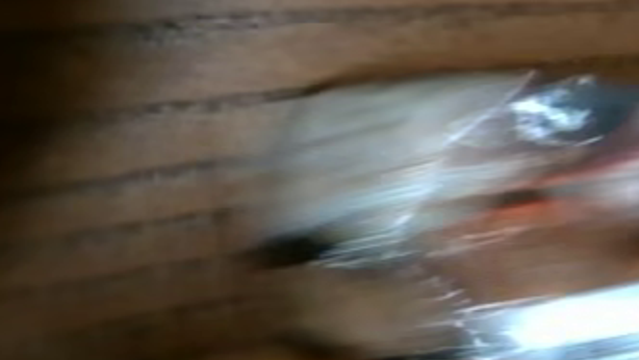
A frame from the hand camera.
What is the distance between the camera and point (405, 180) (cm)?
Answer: 7.5 cm
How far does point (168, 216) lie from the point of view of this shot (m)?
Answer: 0.067 m
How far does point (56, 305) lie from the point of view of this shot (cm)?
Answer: 6.6 cm
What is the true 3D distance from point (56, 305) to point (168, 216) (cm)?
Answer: 1.5 cm
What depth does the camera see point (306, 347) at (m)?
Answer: 0.078 m
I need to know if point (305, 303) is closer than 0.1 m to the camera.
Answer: yes
